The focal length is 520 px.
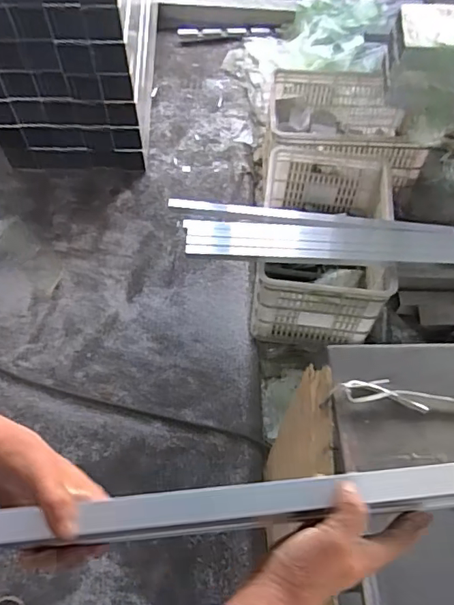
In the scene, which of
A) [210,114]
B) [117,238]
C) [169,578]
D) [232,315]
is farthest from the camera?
[210,114]

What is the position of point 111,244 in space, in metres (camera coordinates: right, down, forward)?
(-0.409, -0.194, 1.826)

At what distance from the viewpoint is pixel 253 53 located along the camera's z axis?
2.525 meters

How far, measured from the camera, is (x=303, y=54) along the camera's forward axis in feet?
8.247

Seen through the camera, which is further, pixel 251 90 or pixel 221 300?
pixel 251 90

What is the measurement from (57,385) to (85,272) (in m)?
0.426

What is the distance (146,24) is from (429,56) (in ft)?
5.425

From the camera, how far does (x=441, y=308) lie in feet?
5.103

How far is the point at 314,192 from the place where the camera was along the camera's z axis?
71.10 inches

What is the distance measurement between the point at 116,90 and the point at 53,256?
579mm

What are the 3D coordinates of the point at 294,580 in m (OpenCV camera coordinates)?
(0.053, 0.221, 0.390)

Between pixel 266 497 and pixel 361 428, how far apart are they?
0.817 feet

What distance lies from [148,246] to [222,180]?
41.5 centimetres

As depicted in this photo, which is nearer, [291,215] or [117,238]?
[291,215]

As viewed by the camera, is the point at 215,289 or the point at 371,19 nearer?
the point at 215,289

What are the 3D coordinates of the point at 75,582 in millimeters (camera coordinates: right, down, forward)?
(-389, 721, 1244)

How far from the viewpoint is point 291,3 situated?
8.599 feet

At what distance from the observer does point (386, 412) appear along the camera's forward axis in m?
0.651

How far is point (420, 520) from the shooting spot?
18.43 inches

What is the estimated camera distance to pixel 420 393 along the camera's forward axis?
2.154 ft

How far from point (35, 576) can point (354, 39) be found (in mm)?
2494

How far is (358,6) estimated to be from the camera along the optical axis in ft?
8.366

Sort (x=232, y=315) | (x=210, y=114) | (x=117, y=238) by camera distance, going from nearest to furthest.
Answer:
(x=232, y=315) → (x=117, y=238) → (x=210, y=114)
